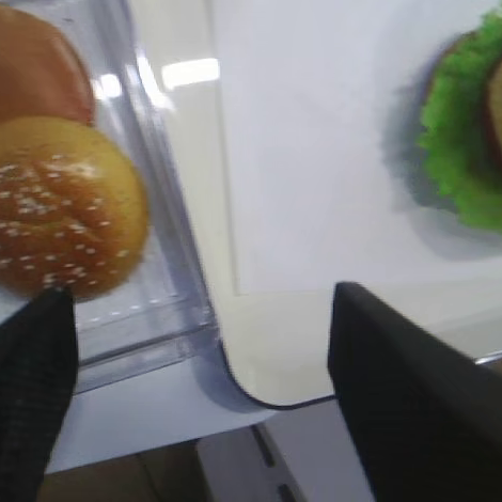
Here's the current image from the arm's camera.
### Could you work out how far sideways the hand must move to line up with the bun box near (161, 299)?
Estimate: 1.9 cm to the left.

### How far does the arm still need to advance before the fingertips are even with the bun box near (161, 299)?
14.4 cm or so.

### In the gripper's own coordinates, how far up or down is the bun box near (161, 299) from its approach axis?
Move 7.2 cm down.

